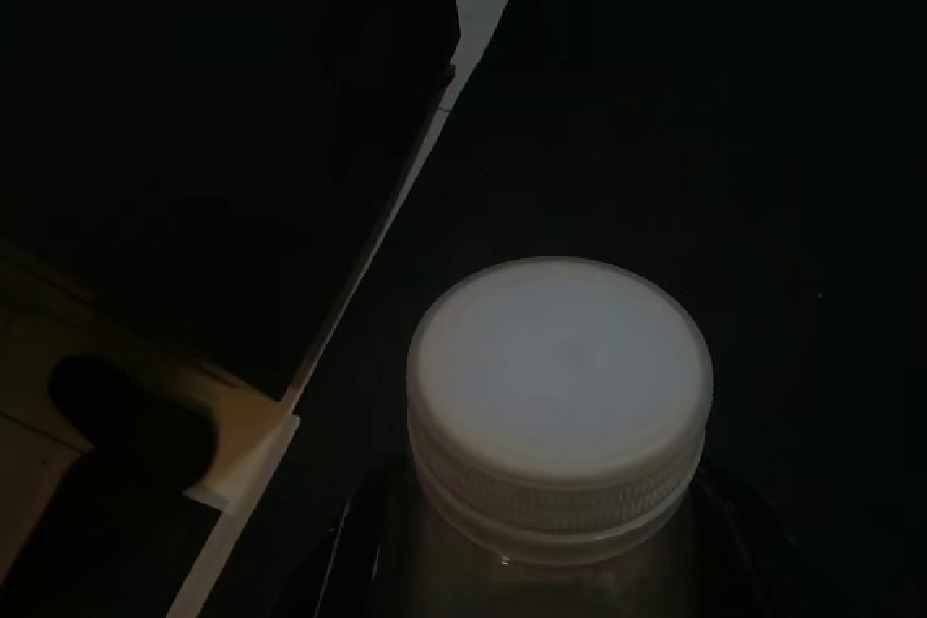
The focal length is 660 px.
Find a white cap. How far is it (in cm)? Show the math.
Location: (559, 380)
Opposite edges: (409, 411), (707, 411)
Size in pixels = 707 - 409 = 298 px
Real size ~ 3.3 cm
Distance from the camera = focal length * real size / size in pixels = 660 * 3.3 / 298 = 7.3 cm
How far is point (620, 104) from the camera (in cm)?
46.0
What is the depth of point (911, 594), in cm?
36.7
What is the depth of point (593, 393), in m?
0.07
